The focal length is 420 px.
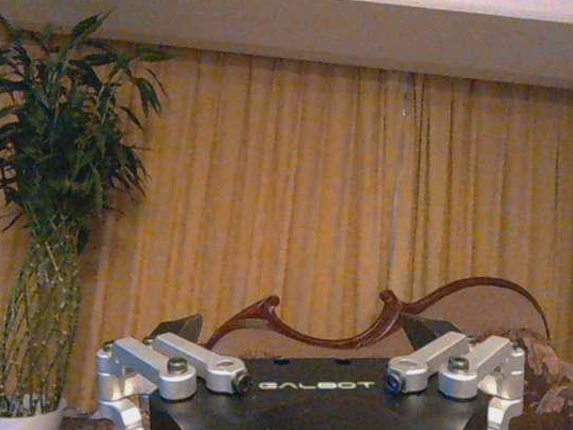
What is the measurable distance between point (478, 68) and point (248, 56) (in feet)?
4.60

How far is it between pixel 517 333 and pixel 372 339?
0.63m

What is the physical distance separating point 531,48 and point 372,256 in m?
1.39

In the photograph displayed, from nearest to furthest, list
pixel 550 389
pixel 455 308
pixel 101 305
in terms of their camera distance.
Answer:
1. pixel 550 389
2. pixel 455 308
3. pixel 101 305

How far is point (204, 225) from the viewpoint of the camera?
2.57 meters

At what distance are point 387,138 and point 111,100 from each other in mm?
1623

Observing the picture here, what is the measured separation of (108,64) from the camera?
2.40 meters

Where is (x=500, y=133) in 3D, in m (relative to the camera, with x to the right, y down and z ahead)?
(1.387, -0.530, 2.737)

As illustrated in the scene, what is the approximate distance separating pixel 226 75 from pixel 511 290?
204.5cm

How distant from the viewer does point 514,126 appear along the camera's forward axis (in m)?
2.75

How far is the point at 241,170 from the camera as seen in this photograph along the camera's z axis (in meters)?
2.61

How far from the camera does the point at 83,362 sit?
2425 millimetres

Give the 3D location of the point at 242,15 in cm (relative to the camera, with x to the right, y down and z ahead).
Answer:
(-22.7, -101.3, 214.6)

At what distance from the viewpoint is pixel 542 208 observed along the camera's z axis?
105.92 inches

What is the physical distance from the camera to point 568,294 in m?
2.63

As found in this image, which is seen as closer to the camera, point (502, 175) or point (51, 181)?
point (51, 181)

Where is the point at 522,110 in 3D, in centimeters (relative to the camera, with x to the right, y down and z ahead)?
(154.0, -68.2, 276.3)

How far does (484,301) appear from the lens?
2.03 m

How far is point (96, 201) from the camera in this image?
179.1 cm

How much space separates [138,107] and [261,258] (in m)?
1.21

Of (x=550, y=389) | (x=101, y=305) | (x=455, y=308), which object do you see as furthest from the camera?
(x=101, y=305)

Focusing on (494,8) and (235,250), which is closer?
(494,8)
